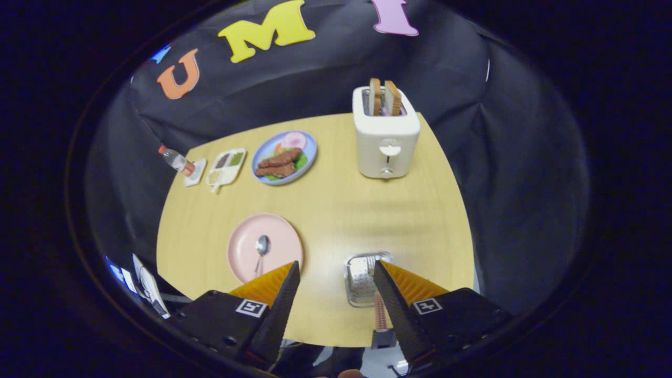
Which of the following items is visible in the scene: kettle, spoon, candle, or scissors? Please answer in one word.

Spoon

Straight-line distance, the pink plate at (277,237) to the small divided tray at (226,166)?

~0.355 m.

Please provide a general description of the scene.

A light wooden table holds several food-related items, including a toaster with bread, dishes and a bottle. Dark fabric hangs behind the table, decorated with colorful letters. Two gripper fingers with orange and black parts extend into the view from the bottom.

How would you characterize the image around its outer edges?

The outer edges are very dark, forming a black border around the wide-angle view.

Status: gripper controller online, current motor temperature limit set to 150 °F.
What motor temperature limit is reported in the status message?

150 °F

